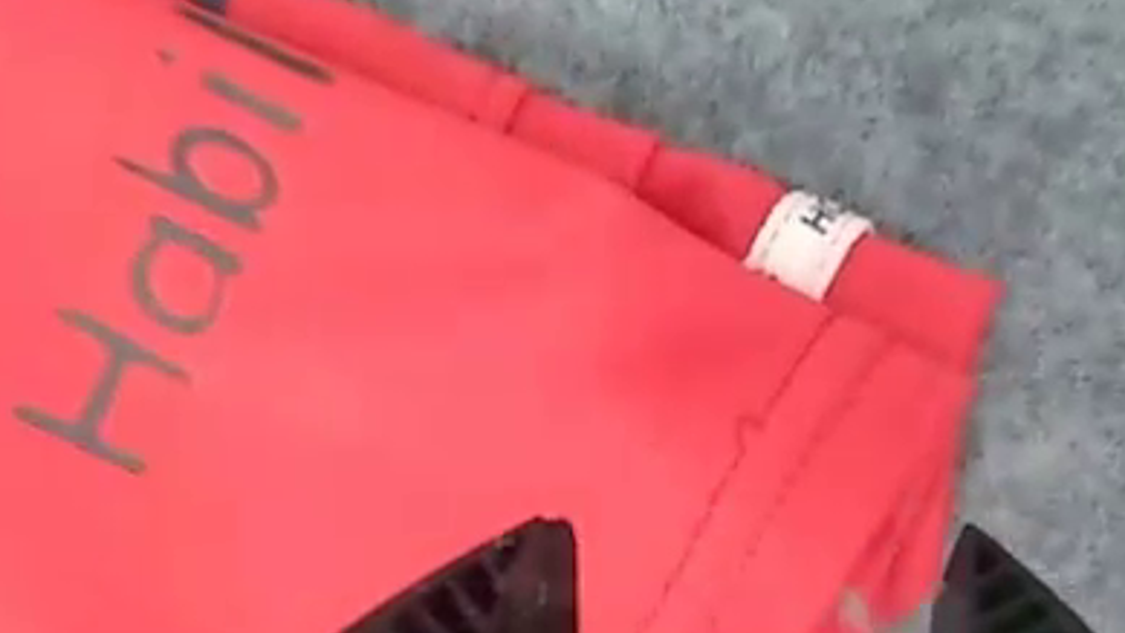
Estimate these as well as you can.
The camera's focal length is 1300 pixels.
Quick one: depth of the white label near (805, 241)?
Its depth is about 0.160 m.
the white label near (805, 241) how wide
Around 0.011 m across.
